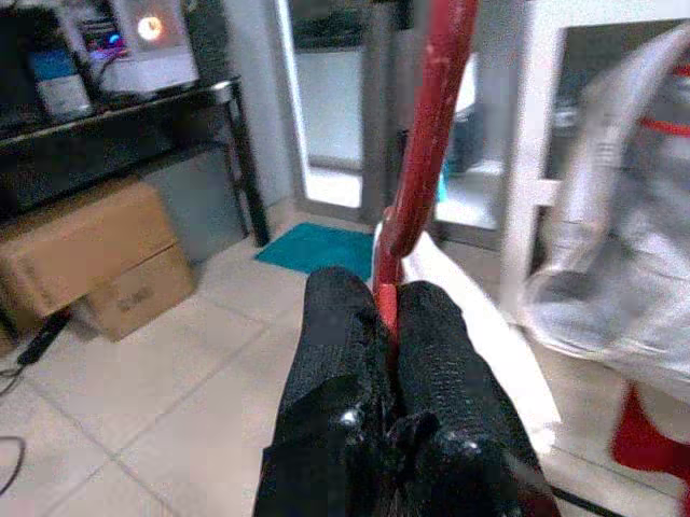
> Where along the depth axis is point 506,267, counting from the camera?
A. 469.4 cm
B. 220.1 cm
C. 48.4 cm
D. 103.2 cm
D.
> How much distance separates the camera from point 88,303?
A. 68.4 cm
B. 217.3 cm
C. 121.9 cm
C.
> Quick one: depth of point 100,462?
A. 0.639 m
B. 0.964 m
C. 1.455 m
B.
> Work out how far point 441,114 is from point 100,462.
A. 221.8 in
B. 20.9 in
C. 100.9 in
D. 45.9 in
D.
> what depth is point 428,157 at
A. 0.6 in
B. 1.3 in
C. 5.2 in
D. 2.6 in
D.
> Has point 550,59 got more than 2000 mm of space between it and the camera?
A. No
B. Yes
A.
